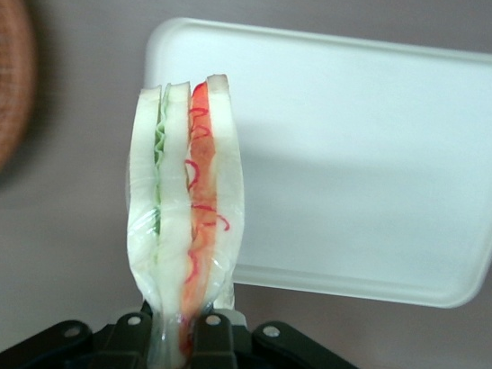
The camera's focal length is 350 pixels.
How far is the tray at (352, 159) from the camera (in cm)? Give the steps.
Actual size: about 27.3 cm
Opposite edges: (303, 291), (334, 36)
Size in the image = sqrt((334 - 303)^2 + (291 - 36)^2) = 257 px
Distance from the camera = focal length * actual size / size in the image = 350 * 27.3 / 257 = 37.2 cm
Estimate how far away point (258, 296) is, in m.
0.41
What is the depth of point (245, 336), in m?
0.12
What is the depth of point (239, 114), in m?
0.35
